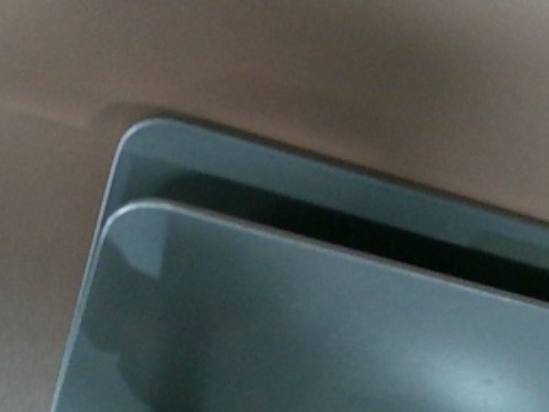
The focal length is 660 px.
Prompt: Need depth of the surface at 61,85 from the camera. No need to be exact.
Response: About 13cm.

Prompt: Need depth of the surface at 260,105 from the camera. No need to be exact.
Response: About 14cm.

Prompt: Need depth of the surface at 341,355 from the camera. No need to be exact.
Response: About 15cm.

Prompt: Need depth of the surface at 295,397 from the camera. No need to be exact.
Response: About 15cm.

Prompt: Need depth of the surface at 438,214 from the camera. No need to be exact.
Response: About 16cm.

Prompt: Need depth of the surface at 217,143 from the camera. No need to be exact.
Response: About 14cm.

